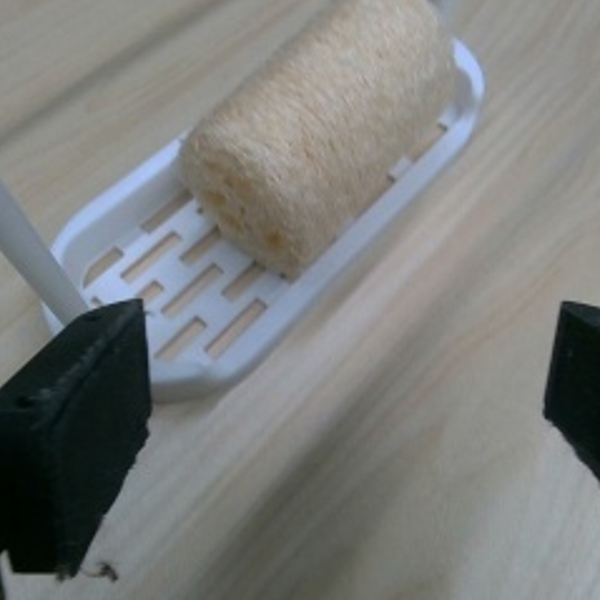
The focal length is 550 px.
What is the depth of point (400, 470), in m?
0.141
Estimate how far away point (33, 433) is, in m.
0.064
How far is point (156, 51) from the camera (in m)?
0.216
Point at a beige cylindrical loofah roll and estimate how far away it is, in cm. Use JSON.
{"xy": [292, 154], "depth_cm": 13.3}
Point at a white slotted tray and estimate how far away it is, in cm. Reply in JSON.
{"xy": [139, 247], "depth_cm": 17.1}
